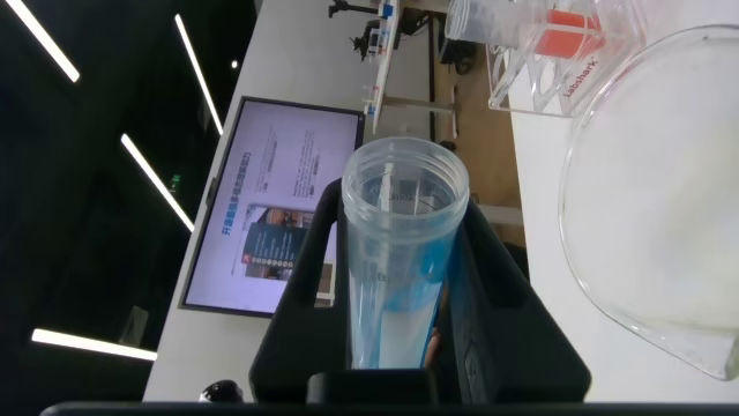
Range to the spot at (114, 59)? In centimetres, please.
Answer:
The spot at (114, 59) sits about 396 cm away.
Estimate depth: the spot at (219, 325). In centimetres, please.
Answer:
It's roughly 288 cm from the lens.
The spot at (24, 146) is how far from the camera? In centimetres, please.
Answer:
I'd estimate 329 cm.
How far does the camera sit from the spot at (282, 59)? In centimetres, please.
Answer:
It's 392 cm away.
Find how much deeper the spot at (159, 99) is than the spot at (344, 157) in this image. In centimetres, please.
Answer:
126 cm farther.
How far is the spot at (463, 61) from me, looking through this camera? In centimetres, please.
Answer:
It's about 302 cm away.
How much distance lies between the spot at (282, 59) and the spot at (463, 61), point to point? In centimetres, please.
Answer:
Close to 193 cm.
